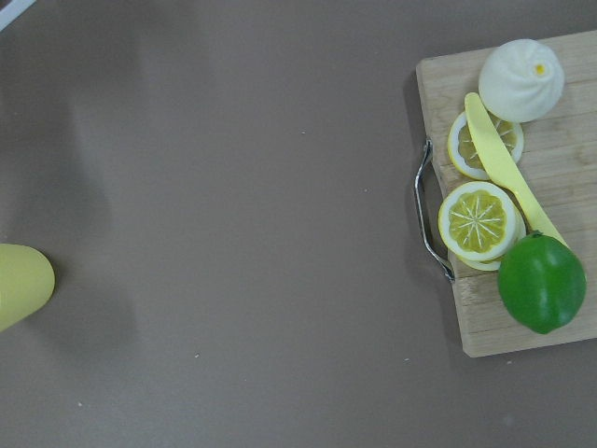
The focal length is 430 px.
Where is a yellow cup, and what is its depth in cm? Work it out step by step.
Position in the image: (28, 280)
Endpoints: (27, 246), (27, 315)
Apparent size = 315 - 246 = 69 px
Real size ~ 5.3 cm
Distance = focal length * real size / apparent size = 430 * 5.3 / 69 = 33.0 cm
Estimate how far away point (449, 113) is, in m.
0.337
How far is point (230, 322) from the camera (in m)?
0.359
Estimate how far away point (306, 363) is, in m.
0.358
